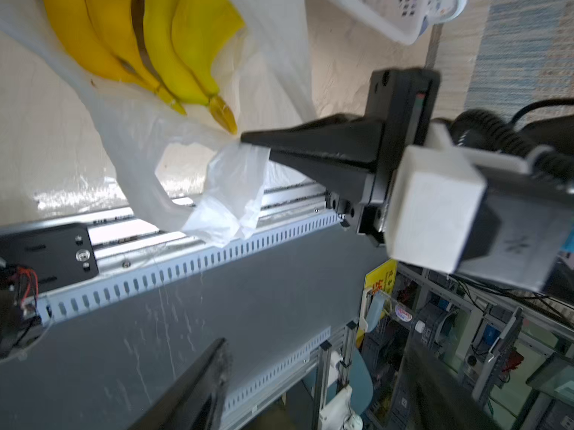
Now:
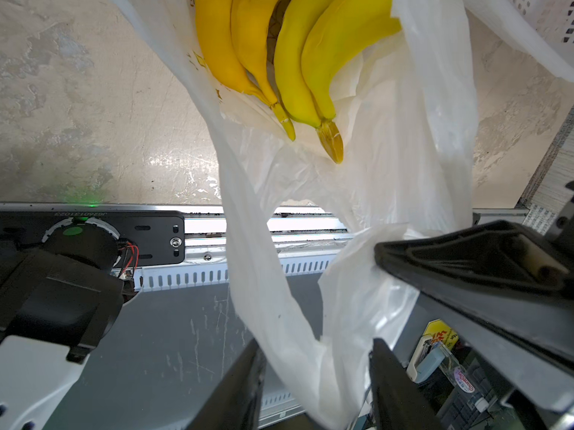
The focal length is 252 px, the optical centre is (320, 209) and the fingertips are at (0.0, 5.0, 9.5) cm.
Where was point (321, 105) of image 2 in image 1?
[204, 82]
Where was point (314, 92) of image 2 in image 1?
[194, 70]
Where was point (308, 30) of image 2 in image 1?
[172, 14]
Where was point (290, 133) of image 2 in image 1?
[179, 110]
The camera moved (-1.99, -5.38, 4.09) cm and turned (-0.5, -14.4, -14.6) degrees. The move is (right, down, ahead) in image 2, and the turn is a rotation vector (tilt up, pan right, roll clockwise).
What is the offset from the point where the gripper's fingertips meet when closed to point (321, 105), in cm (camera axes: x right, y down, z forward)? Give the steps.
Match in image 1: (204, 82)
Lens distortion: small
Corrected for the turn = (204, 82) rotated by (0.5, 14.4, 14.6) degrees = (306, 71)
Parallax in y = 71 - 105 = -34 px
Pixels from centre = 71 - 209 = -138 px
Depth = (focal length * move down - pixels from centre * move ahead) / parallax = (252 * (-5.38) - (-138) * 4.09) / (-34) = (-1355.76 - (-564.42)) / (-34) = -791.34 / (-34) = 23.3 cm
Right of the camera: about 0.1 cm
Down from the camera: about -9.1 cm
From the fingertips = (right, down, depth) - fingertips = (0.1, -9.1, 23.3) - (0.0, 5.0, 9.5) = (0.1, -14.1, 13.8) cm
Would closing now pinch that exact spot? no
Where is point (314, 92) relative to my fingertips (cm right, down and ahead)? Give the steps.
Match in image 1: (194, 70)
Lens distortion: small
Corrected for the turn = (194, 70) rotated by (0.5, 14.4, 14.6) degrees = (300, 59)
Parallax in y = 59 - 92 = -33 px
Pixels from centre = 59 - 209 = -150 px
Depth = (focal length * move down - pixels from centre * move ahead) / parallax = (252 * (-5.38) - (-150) * 4.09) / (-33) = (-1355.76 - (-613.5)) / (-33) = -742.26 / (-33) = 22.5 cm
Right of the camera: about -0.5 cm
Down from the camera: about -9.8 cm
From the fingertips = (right, down, depth) - fingertips = (-0.5, -9.8, 22.5) - (0.0, 5.0, 9.5) = (-0.5, -14.8, 13.0) cm
Would closing now pinch that exact spot? no
